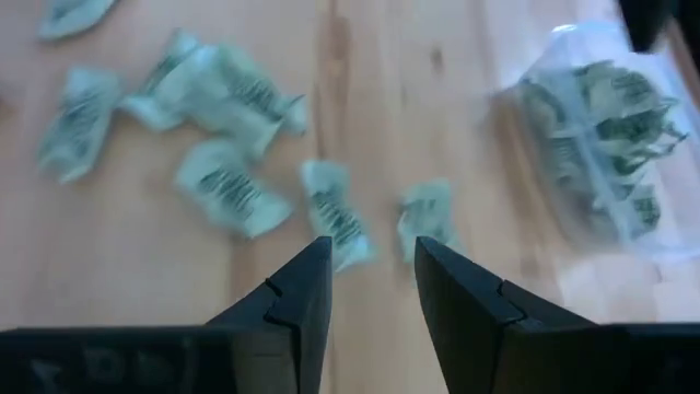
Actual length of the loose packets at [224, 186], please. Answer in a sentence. Lengthwise, the loose packets at [224, 186] comes in at around 52 mm.
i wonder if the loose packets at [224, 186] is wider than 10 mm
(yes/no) yes
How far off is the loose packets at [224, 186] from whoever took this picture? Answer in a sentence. Looking through the camera, the loose packets at [224, 186] is about 162 mm away.
